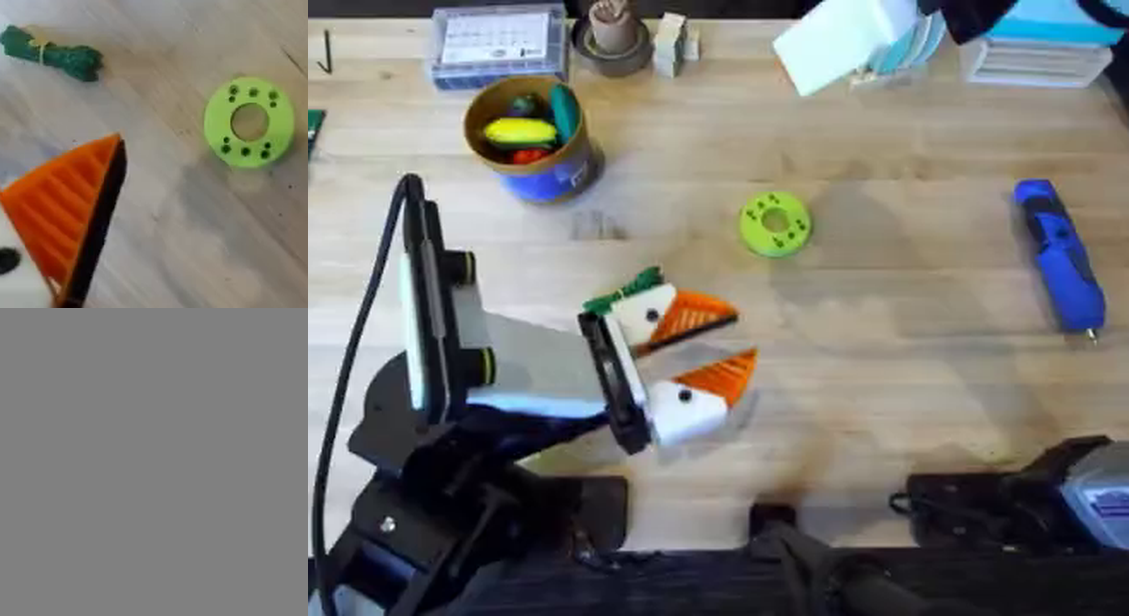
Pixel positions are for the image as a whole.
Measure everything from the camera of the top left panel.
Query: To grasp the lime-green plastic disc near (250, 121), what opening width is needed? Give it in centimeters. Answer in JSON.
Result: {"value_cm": 8.8}
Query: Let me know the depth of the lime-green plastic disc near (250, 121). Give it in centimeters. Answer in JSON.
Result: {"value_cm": 48.9}
